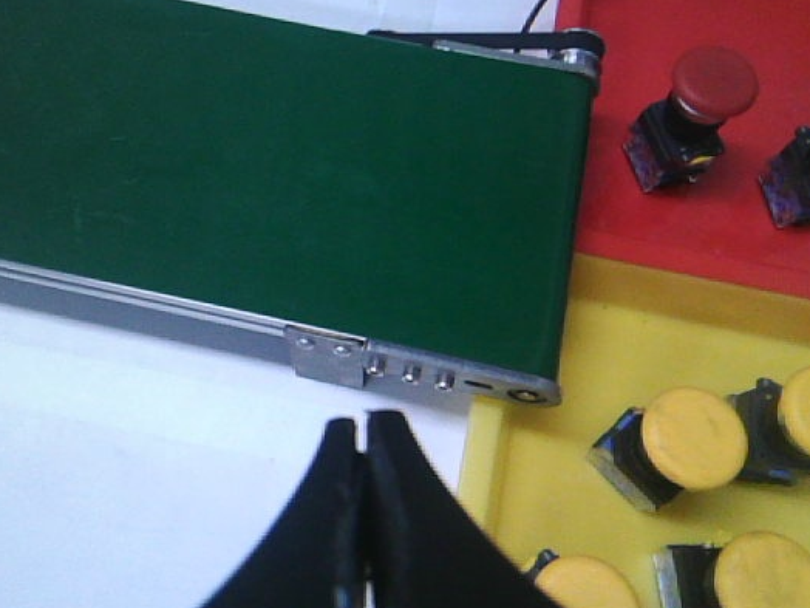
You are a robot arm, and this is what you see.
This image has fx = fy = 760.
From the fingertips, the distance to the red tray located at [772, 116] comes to 40.0 cm.
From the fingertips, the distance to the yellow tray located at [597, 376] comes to 27.7 cm.
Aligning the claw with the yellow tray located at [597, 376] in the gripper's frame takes 11.1 cm right and 10.8 cm down.
